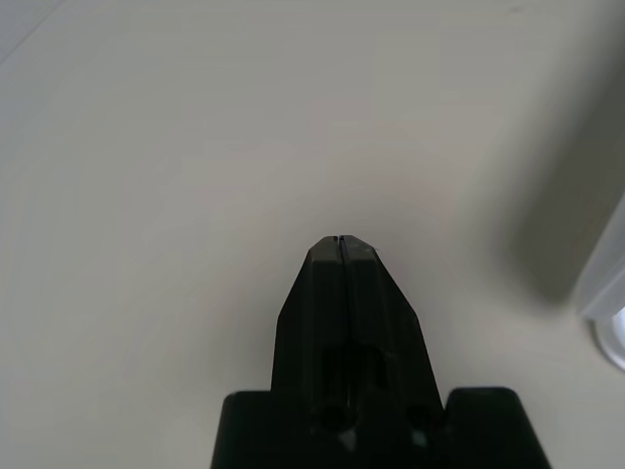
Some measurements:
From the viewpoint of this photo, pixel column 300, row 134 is 21 cm away.
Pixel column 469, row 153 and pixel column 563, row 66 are 6 cm apart.
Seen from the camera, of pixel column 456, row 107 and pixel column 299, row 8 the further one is pixel column 299, row 8.
